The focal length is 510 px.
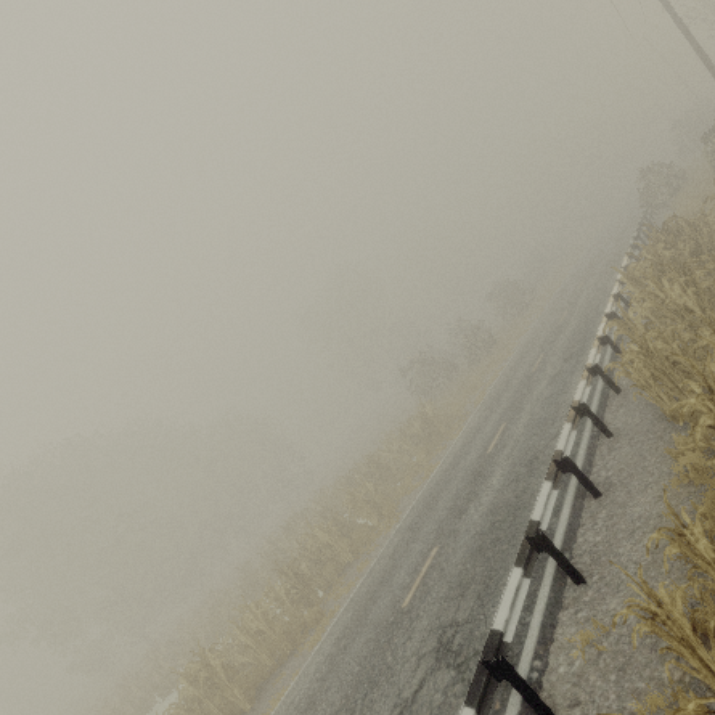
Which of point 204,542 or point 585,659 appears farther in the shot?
point 204,542

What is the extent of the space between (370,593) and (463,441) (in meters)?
7.72

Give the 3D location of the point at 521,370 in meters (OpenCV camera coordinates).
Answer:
(6.89, 0.56, 21.31)

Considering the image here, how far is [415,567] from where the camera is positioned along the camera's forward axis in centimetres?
1139

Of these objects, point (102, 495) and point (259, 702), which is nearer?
point (259, 702)

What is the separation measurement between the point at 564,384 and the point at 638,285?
3.37 meters

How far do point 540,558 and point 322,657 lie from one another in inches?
240

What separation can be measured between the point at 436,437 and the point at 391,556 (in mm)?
10263

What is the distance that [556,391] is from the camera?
14801mm

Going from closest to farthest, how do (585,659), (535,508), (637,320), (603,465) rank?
(585,659), (535,508), (603,465), (637,320)

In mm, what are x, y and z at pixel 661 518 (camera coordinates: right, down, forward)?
(4117, 2181, 6820)

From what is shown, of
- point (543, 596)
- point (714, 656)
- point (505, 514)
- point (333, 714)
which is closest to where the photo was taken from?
point (714, 656)

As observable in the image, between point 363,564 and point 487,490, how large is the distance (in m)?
5.45

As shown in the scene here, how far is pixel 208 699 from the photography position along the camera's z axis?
43.2 feet

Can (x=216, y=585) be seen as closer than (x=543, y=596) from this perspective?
No

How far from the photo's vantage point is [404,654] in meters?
8.44

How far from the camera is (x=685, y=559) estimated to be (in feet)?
18.3

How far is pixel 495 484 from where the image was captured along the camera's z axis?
39.4 ft

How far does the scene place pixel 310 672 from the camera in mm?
11127
